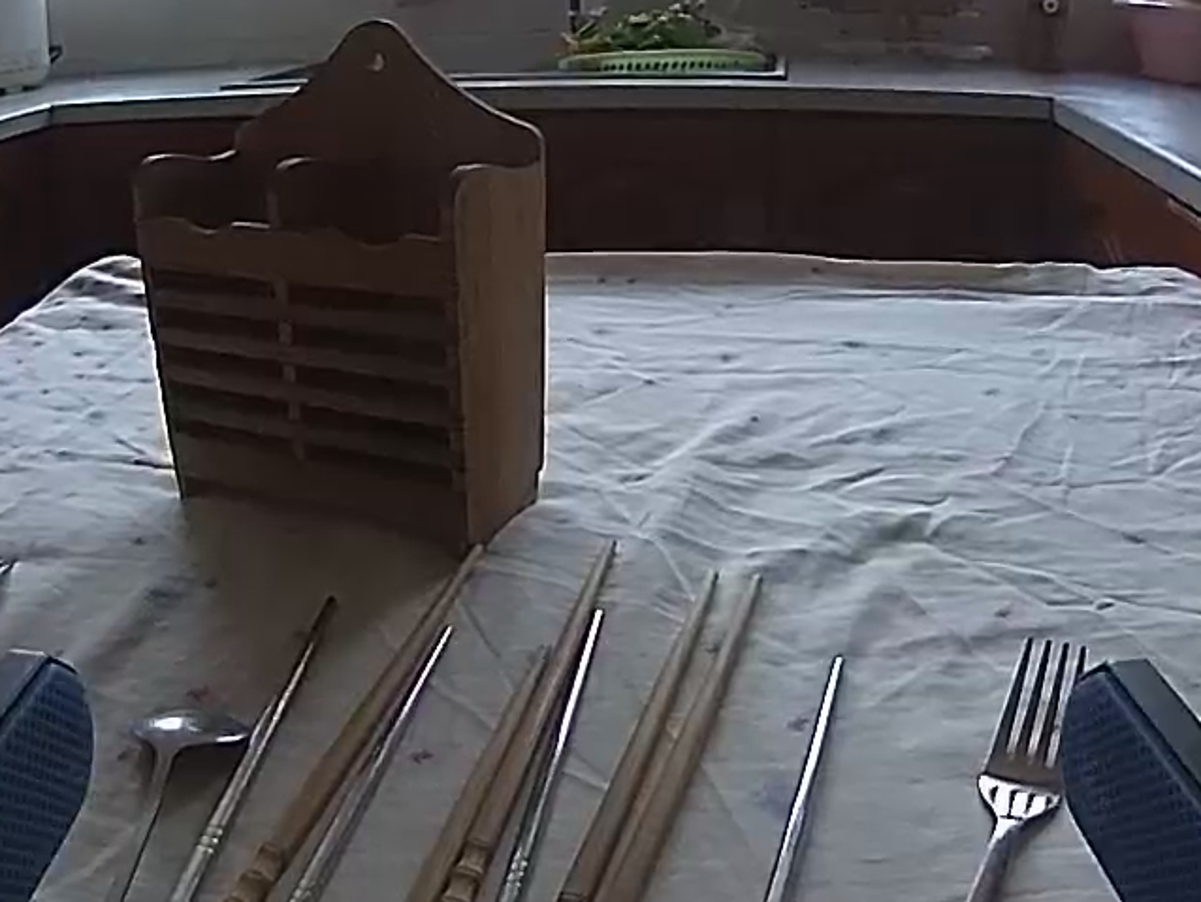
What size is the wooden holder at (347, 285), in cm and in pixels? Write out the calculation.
True span: about 18.6 cm
Opposite edges: (339, 42), (339, 515)
Span in the image = 515 - 42 = 473 px
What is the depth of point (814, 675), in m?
0.33
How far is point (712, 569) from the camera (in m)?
0.40
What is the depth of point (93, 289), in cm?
75.2
